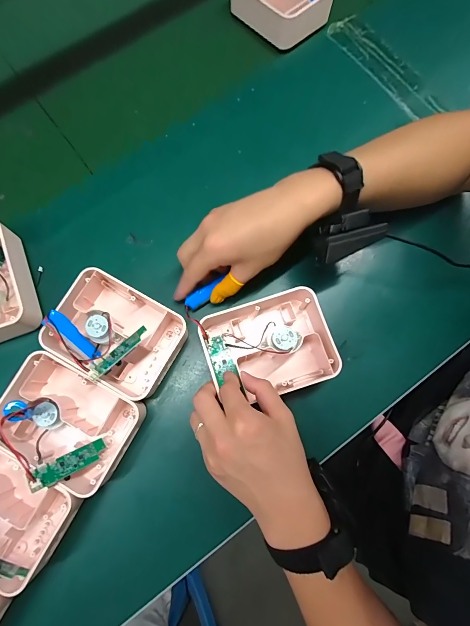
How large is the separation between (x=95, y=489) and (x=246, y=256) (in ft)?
0.862

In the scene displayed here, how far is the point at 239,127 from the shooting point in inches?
17.19

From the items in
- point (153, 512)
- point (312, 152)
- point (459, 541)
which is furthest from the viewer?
point (312, 152)

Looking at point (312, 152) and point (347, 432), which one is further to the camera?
point (312, 152)

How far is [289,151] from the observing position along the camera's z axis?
0.427 meters

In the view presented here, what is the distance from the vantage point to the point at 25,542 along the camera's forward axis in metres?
0.280

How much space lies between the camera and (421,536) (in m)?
0.299

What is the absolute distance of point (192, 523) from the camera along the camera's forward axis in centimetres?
30.7

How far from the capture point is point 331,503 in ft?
0.875

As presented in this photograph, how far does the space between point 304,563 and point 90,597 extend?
0.715 feet

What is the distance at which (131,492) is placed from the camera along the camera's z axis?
0.308 meters

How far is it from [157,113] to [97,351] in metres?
0.330

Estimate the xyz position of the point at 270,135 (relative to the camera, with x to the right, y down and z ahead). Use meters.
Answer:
(0.046, -0.236, 0.436)

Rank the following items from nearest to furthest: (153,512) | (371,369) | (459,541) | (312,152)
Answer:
(459,541)
(153,512)
(371,369)
(312,152)

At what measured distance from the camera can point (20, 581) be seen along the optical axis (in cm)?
25.0

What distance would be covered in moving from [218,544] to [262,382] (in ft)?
0.585

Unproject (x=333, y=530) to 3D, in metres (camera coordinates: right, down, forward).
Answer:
(0.079, 0.177, 0.241)

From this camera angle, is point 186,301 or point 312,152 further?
point 312,152

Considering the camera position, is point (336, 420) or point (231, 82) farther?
point (231, 82)

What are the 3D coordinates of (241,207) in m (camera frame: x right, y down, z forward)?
(0.005, -0.097, 0.297)

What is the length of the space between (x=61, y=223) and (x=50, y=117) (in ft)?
0.562

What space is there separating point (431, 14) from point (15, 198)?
2.542 feet

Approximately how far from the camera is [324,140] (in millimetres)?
434
